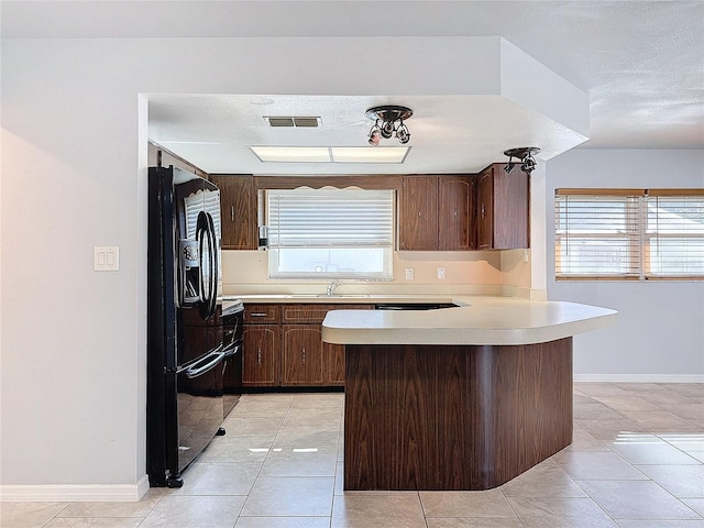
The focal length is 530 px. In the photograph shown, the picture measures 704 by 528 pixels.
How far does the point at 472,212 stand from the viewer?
201 inches

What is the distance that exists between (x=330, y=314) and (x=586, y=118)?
2063 mm

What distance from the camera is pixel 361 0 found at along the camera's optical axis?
2279mm

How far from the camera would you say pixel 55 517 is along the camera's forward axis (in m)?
2.45

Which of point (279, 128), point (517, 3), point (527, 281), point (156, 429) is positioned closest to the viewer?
point (517, 3)

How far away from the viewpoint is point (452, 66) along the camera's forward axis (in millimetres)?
2658

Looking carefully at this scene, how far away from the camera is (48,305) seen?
2.65 metres

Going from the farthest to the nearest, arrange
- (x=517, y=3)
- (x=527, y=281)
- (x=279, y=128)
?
(x=527, y=281) > (x=279, y=128) > (x=517, y=3)

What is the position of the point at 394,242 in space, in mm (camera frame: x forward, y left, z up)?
(5352, -424, 215)

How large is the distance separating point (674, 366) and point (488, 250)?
2.21 metres

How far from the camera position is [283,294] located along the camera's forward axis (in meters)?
5.37

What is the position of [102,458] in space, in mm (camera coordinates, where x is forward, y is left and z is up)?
(2645, 1232, -960)

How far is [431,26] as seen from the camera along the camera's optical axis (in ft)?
8.31

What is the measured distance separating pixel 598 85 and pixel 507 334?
1792mm

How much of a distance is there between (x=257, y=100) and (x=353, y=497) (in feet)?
6.79

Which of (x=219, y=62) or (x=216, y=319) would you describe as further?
(x=216, y=319)

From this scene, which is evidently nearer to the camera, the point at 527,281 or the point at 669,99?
the point at 669,99

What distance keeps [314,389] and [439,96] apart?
9.96 feet

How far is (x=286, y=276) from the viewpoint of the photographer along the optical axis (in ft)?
17.9

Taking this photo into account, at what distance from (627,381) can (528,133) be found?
3.14 m

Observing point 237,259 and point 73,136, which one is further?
point 237,259

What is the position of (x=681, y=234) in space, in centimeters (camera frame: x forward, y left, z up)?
(534, -329, 29)

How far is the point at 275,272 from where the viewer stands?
5.47 metres
